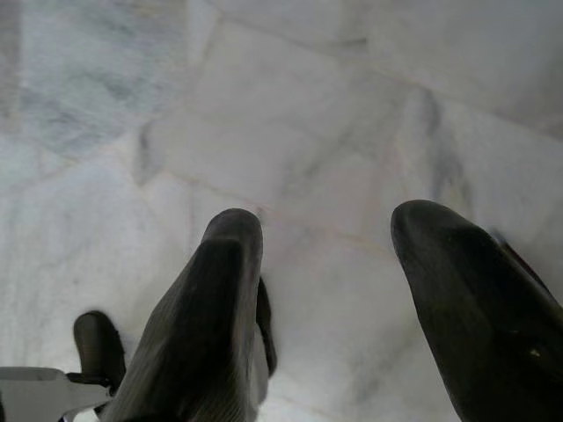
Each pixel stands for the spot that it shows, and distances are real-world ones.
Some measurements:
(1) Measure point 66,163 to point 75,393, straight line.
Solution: about 0.400 m
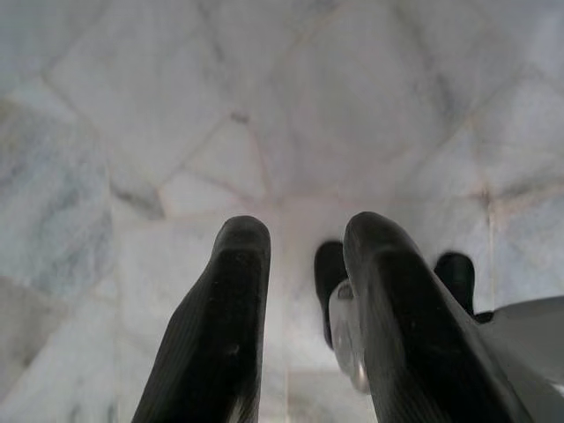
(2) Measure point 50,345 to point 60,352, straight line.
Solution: about 0.023 m
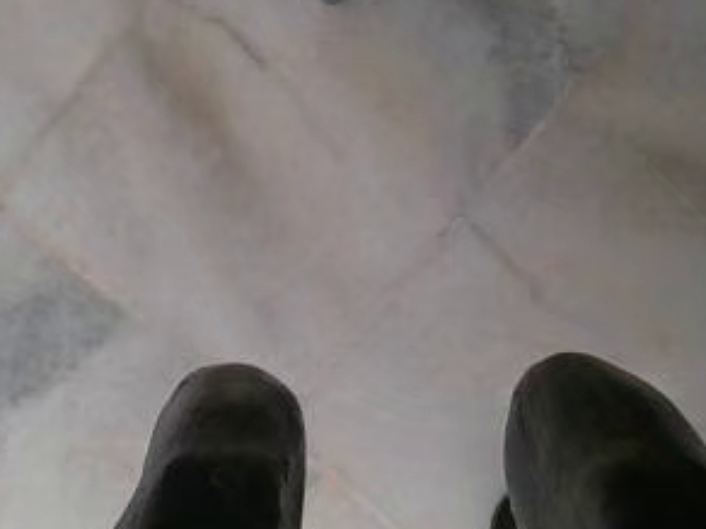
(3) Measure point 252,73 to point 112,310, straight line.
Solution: about 0.193 m
